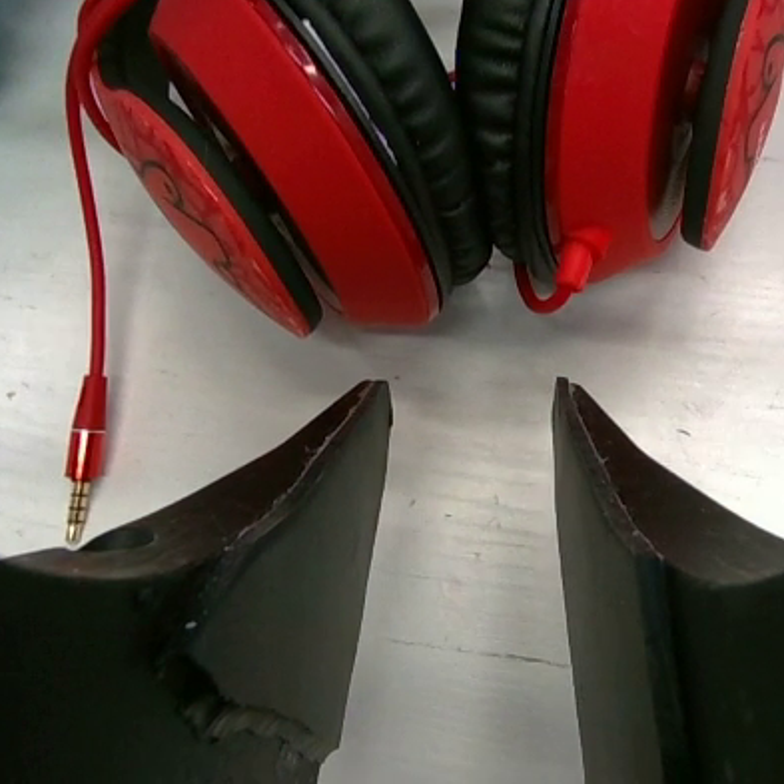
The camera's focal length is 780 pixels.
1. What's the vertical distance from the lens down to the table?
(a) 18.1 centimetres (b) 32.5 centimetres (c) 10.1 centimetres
a
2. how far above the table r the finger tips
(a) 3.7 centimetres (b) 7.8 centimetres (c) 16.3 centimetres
a
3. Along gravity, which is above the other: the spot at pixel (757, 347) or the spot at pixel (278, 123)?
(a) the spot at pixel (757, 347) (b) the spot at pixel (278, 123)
b
